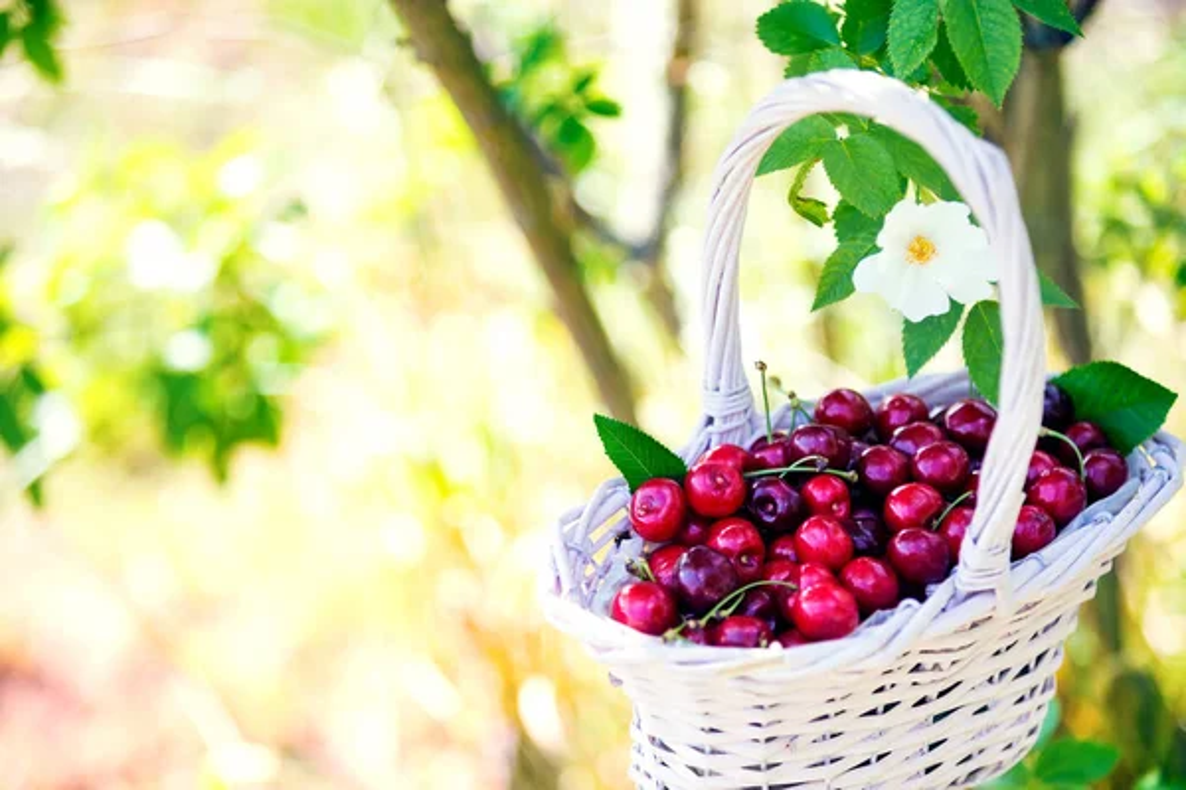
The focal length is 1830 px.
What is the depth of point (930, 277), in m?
0.695
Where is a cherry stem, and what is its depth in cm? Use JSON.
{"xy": [726, 605], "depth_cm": 68.3}
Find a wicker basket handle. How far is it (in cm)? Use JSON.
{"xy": [1005, 243], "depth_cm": 61.4}
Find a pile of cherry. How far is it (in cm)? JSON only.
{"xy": [841, 516], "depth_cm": 71.1}
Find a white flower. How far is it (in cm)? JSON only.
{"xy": [928, 261], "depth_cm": 69.0}
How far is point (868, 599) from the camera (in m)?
0.672
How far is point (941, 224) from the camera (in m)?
0.692
